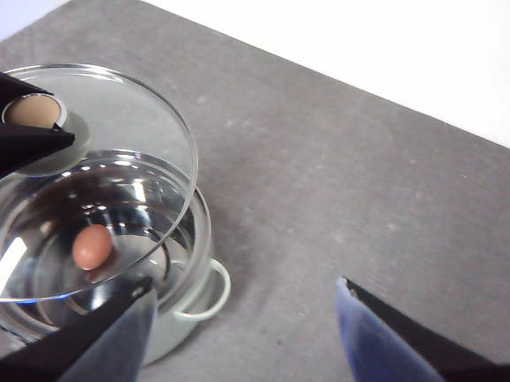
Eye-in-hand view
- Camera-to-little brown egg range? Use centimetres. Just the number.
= 46.2
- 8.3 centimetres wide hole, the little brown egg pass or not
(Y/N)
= Y
